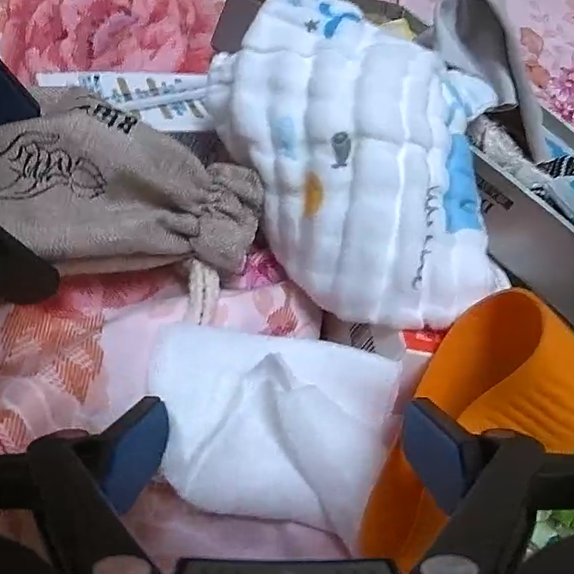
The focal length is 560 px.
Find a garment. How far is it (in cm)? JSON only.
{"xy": [281, 428], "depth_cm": 16.4}
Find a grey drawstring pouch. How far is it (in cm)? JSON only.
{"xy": [84, 183], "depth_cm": 17.8}
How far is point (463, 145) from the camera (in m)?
0.201
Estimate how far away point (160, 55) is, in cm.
28.4
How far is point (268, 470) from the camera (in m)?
0.163
